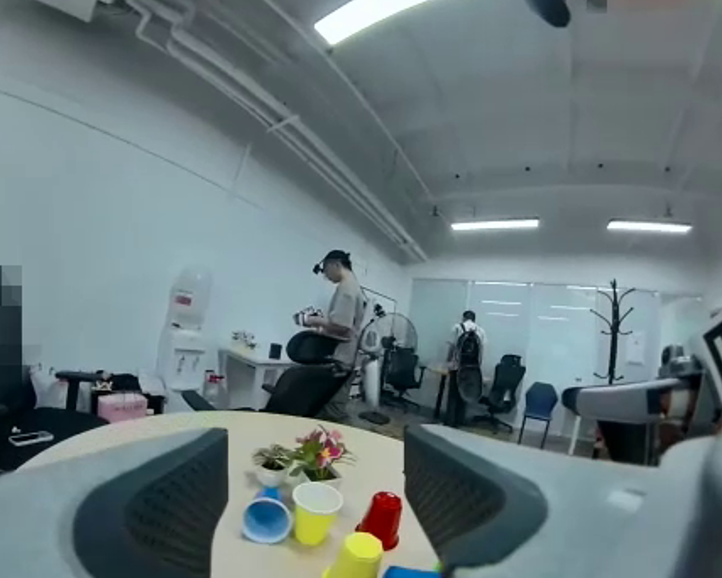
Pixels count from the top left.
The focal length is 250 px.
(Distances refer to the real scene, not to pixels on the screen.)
distance from the spot at pixel (161,392) to the spot at pixel (518,212) - 5.28 metres.
more distant of the spot at pixel (291,161) / the spot at pixel (462,305) - The spot at pixel (462,305).
nearer the camera, the spot at pixel (205,201) or the spot at pixel (161,392) - The spot at pixel (161,392).
lens-to-spot at pixel (518,212) distance - 4.12 metres.
spatial distance the spot at pixel (291,161) to the spot at pixel (224,137) - 0.87 metres.
more distant of the spot at pixel (224,137) / the spot at pixel (313,399) - The spot at pixel (224,137).
